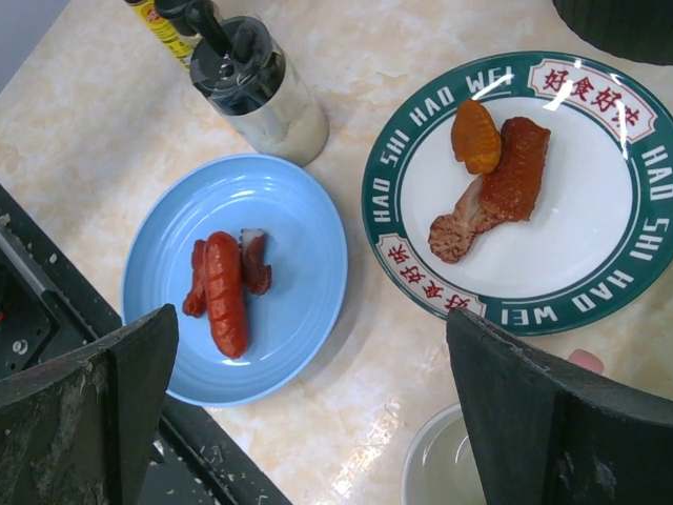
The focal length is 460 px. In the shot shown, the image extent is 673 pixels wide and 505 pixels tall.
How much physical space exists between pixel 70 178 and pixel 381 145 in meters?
0.345

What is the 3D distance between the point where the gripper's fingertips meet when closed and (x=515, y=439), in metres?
0.071

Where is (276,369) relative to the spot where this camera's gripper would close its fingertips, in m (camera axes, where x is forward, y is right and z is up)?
(0.179, -0.036, -0.063)

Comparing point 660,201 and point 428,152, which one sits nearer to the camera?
point 660,201

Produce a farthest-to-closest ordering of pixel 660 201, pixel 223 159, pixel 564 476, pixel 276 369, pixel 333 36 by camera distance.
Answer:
1. pixel 333 36
2. pixel 223 159
3. pixel 276 369
4. pixel 660 201
5. pixel 564 476

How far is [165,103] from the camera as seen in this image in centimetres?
45.9

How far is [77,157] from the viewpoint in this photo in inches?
18.95

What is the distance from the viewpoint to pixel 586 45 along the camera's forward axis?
0.334 meters

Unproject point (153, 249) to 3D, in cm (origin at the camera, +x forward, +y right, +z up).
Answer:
(38.8, -15.9, 0.2)

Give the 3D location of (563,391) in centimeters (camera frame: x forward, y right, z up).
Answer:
(8.2, 4.0, -2.5)

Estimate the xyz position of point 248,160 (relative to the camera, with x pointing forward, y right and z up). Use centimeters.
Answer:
(37.2, -7.2, 7.6)

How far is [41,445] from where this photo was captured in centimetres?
7.4

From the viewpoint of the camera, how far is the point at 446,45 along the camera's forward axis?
1.222ft

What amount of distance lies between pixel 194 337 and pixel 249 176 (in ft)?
0.458

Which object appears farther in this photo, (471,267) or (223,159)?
(223,159)

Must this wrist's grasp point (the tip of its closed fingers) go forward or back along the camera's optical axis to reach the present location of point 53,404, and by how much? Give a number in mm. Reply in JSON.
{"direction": "back", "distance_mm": 72}

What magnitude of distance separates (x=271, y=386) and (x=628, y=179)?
26.8 cm

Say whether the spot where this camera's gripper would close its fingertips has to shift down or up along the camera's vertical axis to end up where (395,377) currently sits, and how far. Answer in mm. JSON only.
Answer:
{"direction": "down", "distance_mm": 64}

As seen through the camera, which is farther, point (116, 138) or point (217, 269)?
point (116, 138)

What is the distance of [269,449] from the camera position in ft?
1.067

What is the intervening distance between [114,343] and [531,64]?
32.6 cm

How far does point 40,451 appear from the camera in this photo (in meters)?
0.073

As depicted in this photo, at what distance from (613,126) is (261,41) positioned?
236 mm

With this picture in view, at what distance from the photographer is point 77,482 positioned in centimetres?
8.5

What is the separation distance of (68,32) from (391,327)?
0.546m

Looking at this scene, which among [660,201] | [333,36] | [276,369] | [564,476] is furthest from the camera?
[333,36]

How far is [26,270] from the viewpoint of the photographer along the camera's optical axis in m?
0.452
